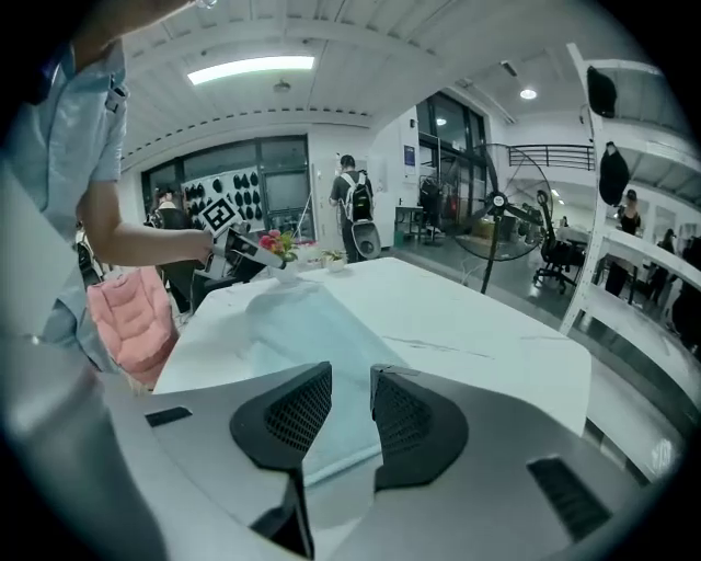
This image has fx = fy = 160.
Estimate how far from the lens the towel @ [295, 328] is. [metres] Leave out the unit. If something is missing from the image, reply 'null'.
0.291
